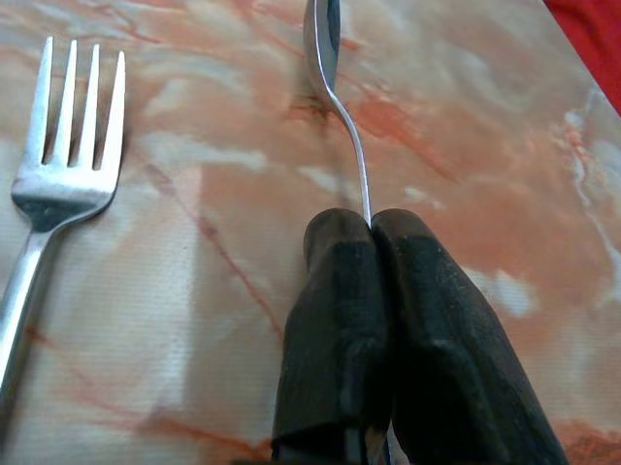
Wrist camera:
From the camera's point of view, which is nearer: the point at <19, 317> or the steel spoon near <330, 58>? point at <19, 317>
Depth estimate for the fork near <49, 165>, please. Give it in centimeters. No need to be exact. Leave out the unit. 10
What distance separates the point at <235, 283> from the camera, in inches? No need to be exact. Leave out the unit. 4
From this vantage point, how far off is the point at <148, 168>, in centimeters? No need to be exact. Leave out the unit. 11
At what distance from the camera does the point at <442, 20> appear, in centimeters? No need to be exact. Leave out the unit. 22
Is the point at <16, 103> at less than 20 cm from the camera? Yep.
